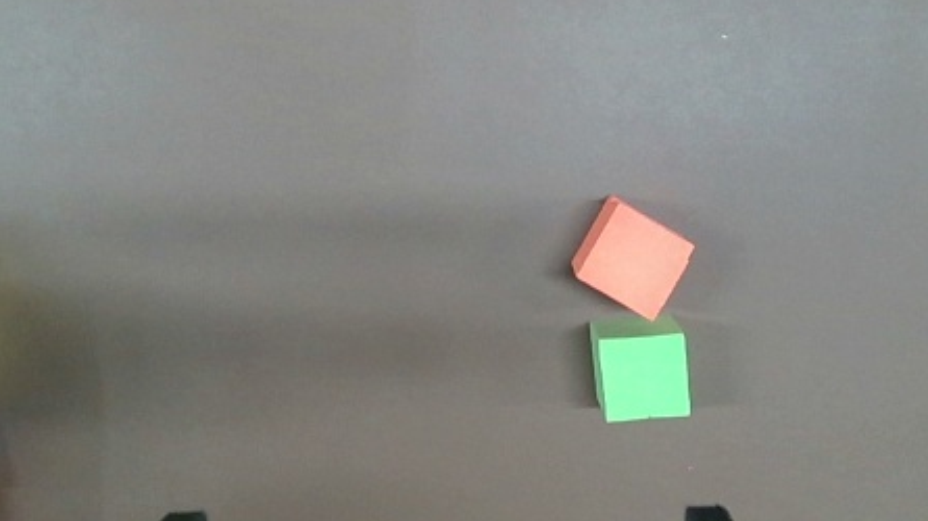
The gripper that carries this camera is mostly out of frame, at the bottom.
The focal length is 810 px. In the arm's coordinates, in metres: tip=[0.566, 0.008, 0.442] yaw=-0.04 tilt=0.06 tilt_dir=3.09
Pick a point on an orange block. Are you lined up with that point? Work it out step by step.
Orange block: at (630, 259)
Spot straight below the gripper: (521, 238)
Error right in the image ≈ 0.074 m
Error up in the image ≈ -0.007 m
Image right, in the arm's axes = (cos(yaw), sin(yaw)) = (cos(-0.04), sin(-0.04)) = (0.999, -0.040)
Image up, in the arm's axes = (-sin(yaw), cos(yaw)) = (0.040, 0.999)
Move = error right · image right + error up · image up = 0.074 · (0.999, -0.040) + (-0.007) · (0.040, 0.999) = (0.074, -0.010) m
New position = tip + move = (0.566, 0.008) + (0.074, -0.010) = (0.640, -0.002) m
Distance to move = √(0.074² + (-0.010)²) = 0.075 m
Lined up (within 0.02 m)? 0.075 ≥ 0.02, so no
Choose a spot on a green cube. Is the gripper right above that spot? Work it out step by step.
Green cube: at (639, 357)
Spot straight below the gripper: (521, 238)
Error right in the image ≈ 0.081 m
Error up in the image ≈ -0.075 m
Image right, in the arm's axes = (cos(yaw), sin(yaw)) = (cos(-0.04), sin(-0.04)) = (0.999, -0.040)
Image up, in the arm's axes = (-sin(yaw), cos(yaw)) = (0.040, 0.999)
Move = error right · image right + error up · image up = 0.081 · (0.999, -0.040) + (-0.075) · (0.040, 0.999) = (0.078, -0.078) m
New position = tip + move = (0.566, 0.008) + (0.078, -0.078) = (0.644, -0.070) m
Distance to move = √(0.078² + (-0.078)²) = 0.110 m
Lined up (within 0.02 m)? 0.110 ≥ 0.02, so no
